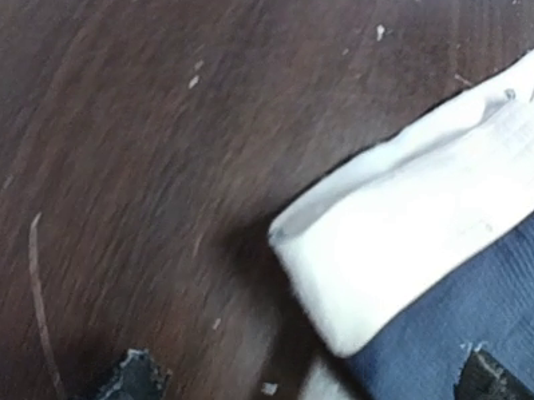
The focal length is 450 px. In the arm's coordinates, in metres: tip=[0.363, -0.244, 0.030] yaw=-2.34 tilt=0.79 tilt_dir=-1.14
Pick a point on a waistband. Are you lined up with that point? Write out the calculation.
Waistband: pixel (462, 186)
Spot straight below the gripper: (275, 361)
Gap right in the image ≈ 0.052 m
Gap up in the image ≈ 0.050 m
Image right, in the arm's axes = (cos(yaw), sin(yaw)) = (cos(-2.34), sin(-2.34)) = (-0.696, -0.718)
Image up, in the arm's axes = (-sin(yaw), cos(yaw)) = (0.718, -0.696)
Move = gap right * image right + gap up * image up = 0.052 * (-0.696, -0.718) + 0.050 * (0.718, -0.696) = (0.000, -0.072) m
Goal = tip + move = (0.363, -0.244) + (0.000, -0.072) = (0.363, -0.316) m
Distance to move = sqrt(0.000^2 + (-0.072)^2) = 0.072 m
Lined up (within 0.02 m)? 0.072 >= 0.02, so no
